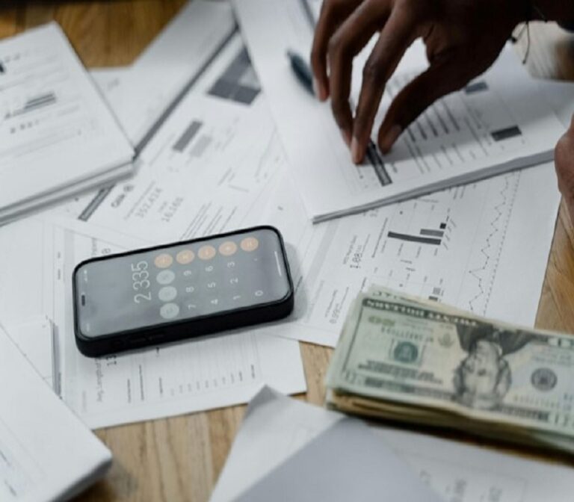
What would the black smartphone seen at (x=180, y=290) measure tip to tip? 14 cm
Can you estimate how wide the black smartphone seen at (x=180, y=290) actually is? 6 cm
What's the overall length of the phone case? 14 cm
